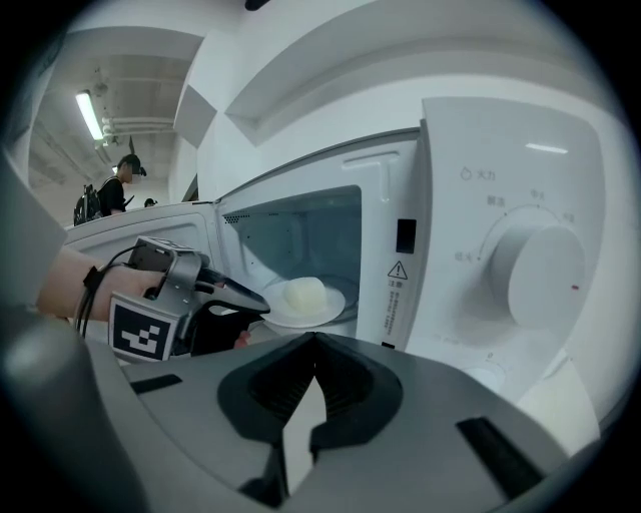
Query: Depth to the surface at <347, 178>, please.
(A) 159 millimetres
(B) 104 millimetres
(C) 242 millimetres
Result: B
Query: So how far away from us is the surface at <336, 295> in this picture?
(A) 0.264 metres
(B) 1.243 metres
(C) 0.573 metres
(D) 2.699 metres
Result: A
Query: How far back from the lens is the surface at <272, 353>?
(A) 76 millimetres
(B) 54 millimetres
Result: A
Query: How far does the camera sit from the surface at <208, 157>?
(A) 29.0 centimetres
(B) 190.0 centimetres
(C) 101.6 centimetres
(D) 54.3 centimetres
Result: D
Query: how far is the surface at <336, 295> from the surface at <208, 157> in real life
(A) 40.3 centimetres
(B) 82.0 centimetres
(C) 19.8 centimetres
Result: B
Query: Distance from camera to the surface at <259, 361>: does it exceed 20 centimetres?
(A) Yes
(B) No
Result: B
